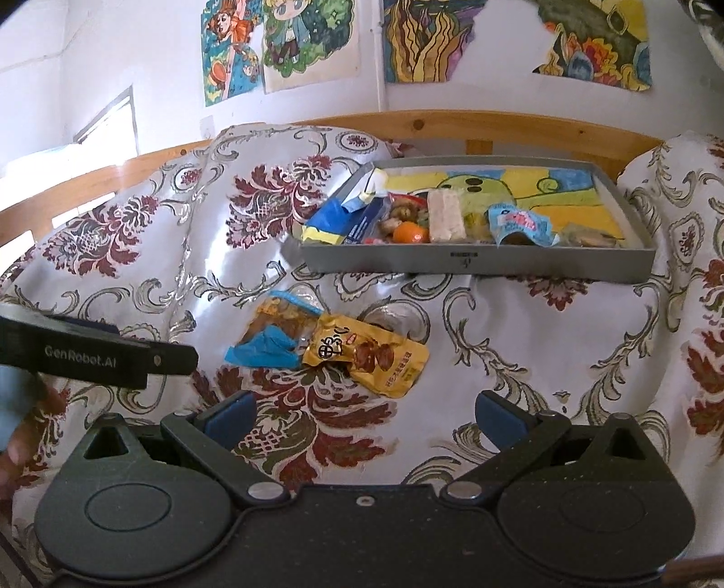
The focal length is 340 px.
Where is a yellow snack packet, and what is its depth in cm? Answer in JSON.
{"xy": [385, 362], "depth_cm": 26.8}
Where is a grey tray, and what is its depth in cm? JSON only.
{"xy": [629, 264], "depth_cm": 22.3}
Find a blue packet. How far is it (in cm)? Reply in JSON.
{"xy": [506, 219], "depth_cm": 27.4}
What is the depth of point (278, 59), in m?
0.61
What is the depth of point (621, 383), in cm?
19.1
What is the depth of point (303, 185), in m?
0.43
